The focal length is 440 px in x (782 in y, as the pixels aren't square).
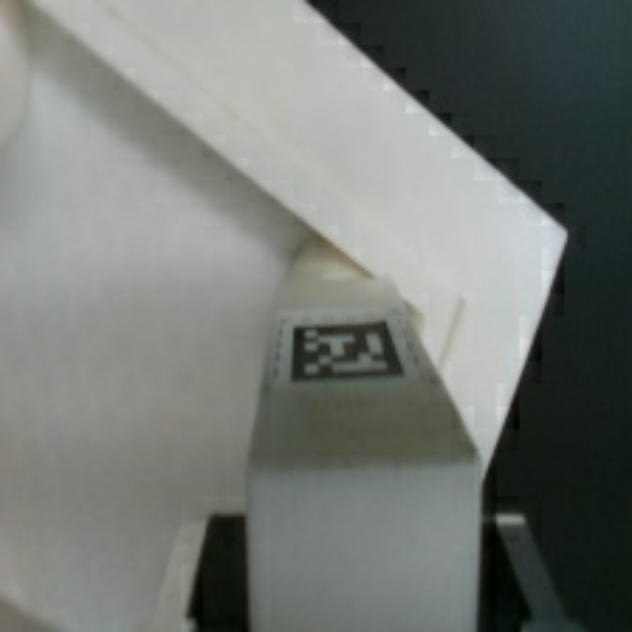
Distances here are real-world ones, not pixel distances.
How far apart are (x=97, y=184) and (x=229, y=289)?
0.144 feet

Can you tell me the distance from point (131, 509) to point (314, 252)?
0.086 meters

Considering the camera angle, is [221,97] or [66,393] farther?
[66,393]

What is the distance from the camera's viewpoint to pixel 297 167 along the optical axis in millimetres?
113

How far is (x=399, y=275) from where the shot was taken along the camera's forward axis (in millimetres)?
120

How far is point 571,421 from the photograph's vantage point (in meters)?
0.161

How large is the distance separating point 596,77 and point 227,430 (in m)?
0.136

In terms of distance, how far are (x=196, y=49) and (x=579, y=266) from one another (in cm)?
12.7

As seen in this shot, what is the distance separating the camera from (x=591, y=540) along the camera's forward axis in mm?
170

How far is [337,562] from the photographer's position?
62mm

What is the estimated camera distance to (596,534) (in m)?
0.170

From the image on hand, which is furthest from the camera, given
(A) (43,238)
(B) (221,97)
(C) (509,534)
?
(A) (43,238)

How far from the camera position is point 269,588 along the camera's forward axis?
0.062m

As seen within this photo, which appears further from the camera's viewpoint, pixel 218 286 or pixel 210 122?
pixel 218 286

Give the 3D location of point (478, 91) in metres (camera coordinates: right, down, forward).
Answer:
(0.049, -0.038, 0.139)

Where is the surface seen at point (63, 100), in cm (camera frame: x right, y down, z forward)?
(-7.7, -3.6, 13.4)

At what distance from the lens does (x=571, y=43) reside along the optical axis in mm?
137

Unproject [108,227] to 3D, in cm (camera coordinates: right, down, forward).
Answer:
(-6.7, -1.5, 14.1)

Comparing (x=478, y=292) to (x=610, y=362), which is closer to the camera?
(x=478, y=292)

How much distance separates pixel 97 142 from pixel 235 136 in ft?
0.175

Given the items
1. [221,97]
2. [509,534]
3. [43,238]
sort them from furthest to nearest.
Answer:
[43,238]
[221,97]
[509,534]

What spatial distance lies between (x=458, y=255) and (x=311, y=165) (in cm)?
4.2

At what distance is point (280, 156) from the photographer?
11.3 centimetres
